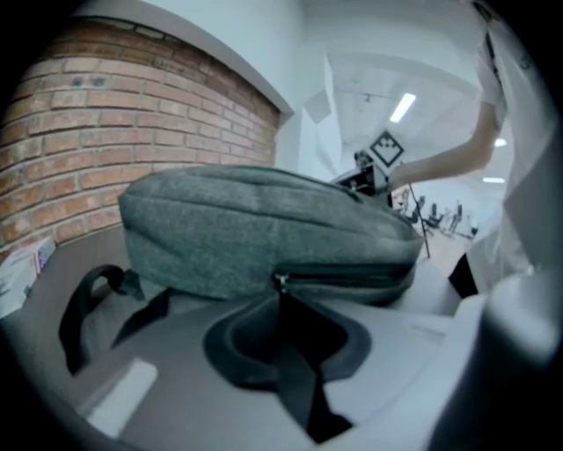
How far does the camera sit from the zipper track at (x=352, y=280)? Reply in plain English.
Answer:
In camera coordinates, the zipper track at (x=352, y=280) has a depth of 115 mm.
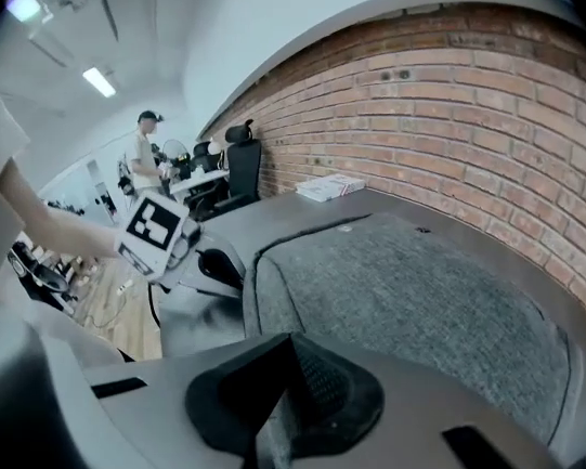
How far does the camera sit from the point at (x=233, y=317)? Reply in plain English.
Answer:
In camera coordinates, the point at (x=233, y=317) has a depth of 227 mm.
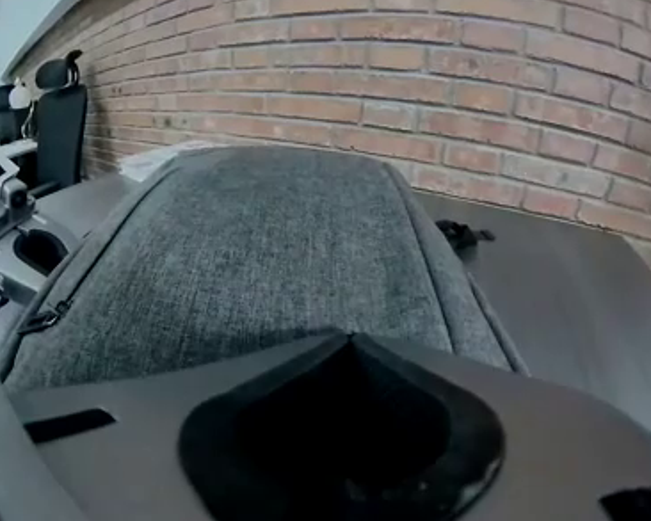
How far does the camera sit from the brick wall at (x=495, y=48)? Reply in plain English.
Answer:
In camera coordinates, the brick wall at (x=495, y=48) has a depth of 322 mm.
